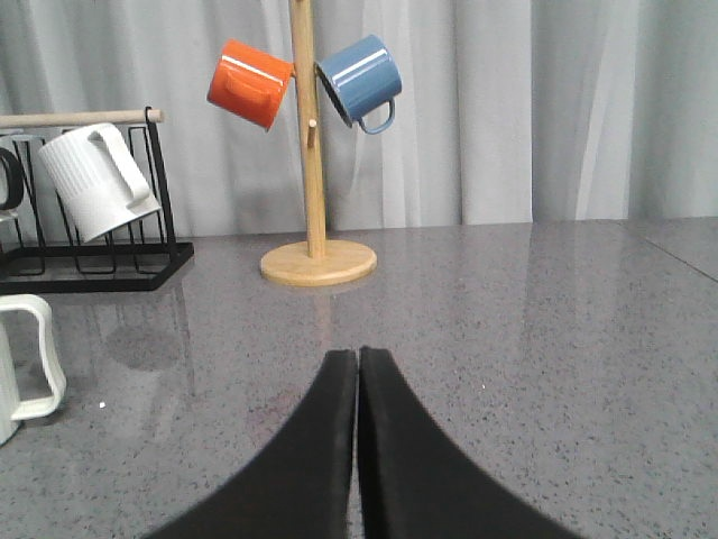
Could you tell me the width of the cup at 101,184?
7.7cm.

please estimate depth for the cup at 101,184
54.7cm.

